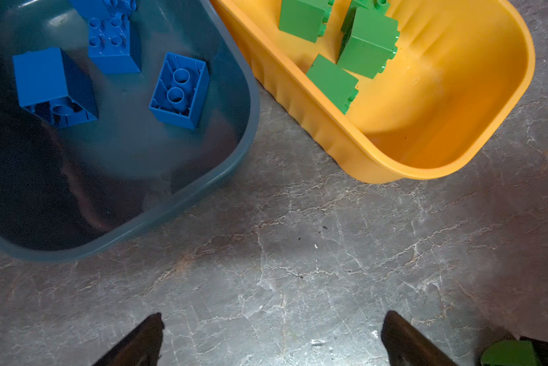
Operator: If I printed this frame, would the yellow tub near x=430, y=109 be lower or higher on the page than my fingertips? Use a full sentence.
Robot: The yellow tub near x=430, y=109 is higher in the frame.
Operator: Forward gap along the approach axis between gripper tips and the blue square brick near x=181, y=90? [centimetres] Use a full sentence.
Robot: The blue square brick near x=181, y=90 lies ahead of the gripper tips, along the gripper axis, by 13 centimetres.
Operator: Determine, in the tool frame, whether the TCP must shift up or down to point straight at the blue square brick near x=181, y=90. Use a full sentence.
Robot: In the tool frame, the vertical direction toward the blue square brick near x=181, y=90 is up.
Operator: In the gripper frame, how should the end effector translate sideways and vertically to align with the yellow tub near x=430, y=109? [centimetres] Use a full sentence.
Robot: Aligning the claw with the yellow tub near x=430, y=109 in the gripper frame takes 16 centimetres right and 6 centimetres up.
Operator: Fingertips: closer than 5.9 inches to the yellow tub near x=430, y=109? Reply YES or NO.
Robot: NO
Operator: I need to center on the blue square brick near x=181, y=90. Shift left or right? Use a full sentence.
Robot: To center on the blue square brick near x=181, y=90, the arm must translate left.
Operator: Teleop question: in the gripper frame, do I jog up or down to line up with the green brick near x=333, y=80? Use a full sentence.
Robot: In the gripper frame, the vertical direction toward the green brick near x=333, y=80 is up.
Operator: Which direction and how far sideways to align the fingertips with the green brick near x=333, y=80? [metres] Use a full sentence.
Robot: To be in line with the green brick near x=333, y=80, the fingertips should slide 0.05 metres right.
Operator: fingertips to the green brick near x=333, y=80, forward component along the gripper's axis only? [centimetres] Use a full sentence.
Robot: For the fingertips to be even with the green brick near x=333, y=80, the arm must advance 14 centimetres.
